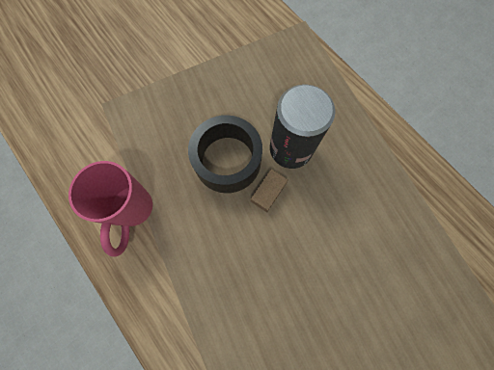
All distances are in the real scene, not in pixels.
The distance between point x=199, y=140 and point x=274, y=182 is 12.0 centimeters.
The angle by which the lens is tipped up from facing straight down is 15 deg.
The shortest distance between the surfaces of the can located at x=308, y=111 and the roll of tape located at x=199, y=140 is 1.5 centimeters.
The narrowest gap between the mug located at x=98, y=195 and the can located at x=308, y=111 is 18.1 centimeters.
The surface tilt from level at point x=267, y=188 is 0 deg.
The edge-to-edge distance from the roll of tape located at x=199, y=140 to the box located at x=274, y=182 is 1.3 centimeters.
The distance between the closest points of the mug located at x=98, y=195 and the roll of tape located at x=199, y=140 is 7.0 centimeters.
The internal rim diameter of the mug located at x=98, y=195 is 6.5 centimeters.
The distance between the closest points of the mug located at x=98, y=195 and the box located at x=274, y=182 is 14.0 centimeters.
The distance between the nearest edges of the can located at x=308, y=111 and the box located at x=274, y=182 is 1.7 centimeters.
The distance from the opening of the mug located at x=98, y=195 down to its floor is 8.9 centimeters.
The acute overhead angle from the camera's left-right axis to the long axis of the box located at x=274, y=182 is 56 deg.
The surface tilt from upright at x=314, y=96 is 90 deg.
